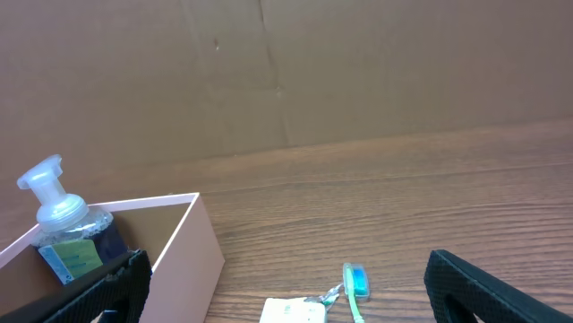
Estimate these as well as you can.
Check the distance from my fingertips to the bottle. About 29.7 cm
